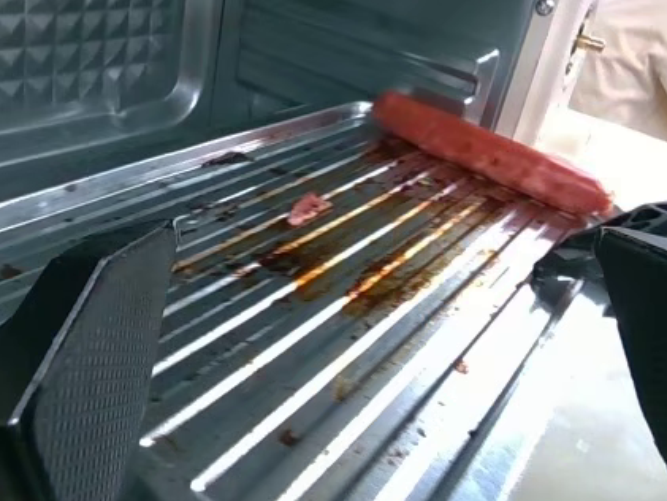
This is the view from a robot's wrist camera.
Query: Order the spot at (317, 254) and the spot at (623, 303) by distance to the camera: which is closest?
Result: The spot at (623, 303).
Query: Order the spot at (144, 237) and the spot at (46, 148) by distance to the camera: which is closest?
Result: The spot at (144, 237).
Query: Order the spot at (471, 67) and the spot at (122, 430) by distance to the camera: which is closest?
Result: The spot at (122, 430).
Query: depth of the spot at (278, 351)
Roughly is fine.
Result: 20cm.
